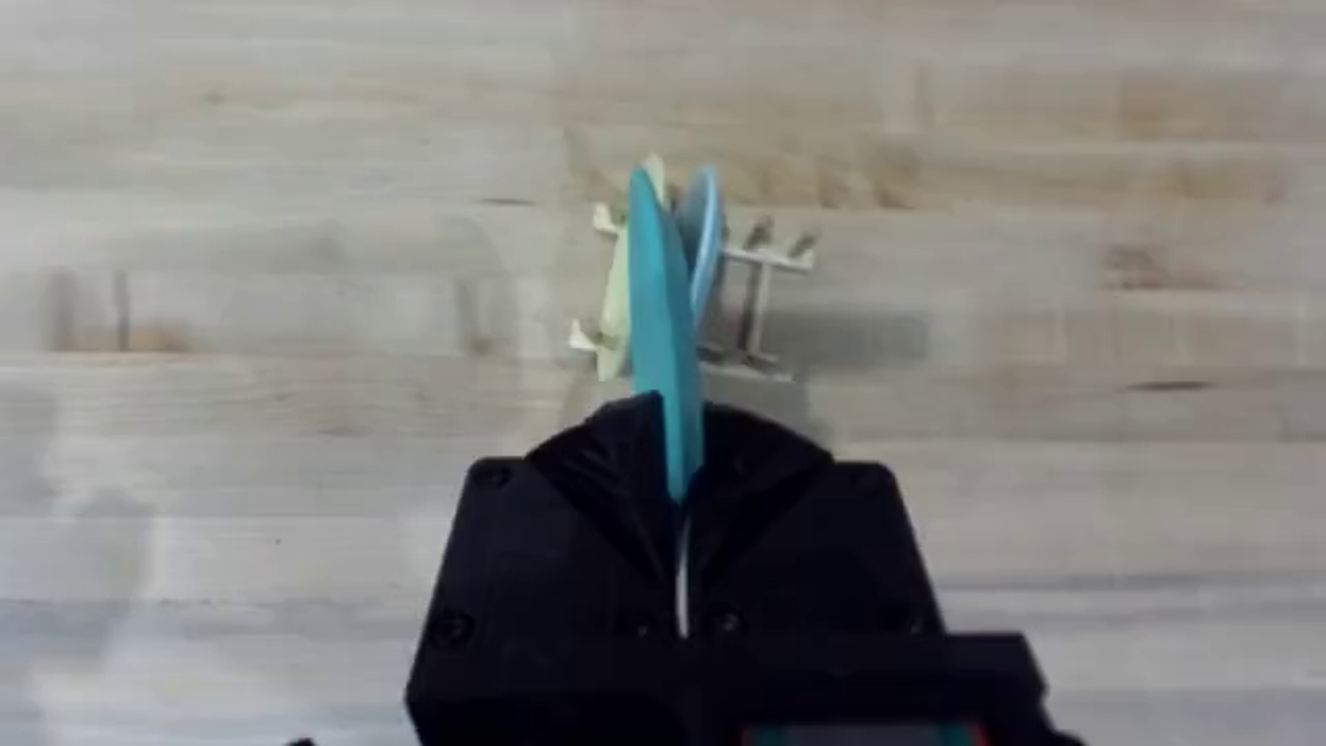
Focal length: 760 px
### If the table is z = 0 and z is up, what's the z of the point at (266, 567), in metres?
It's 0.000 meters up.

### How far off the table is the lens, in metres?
The camera is at 0.436 meters.

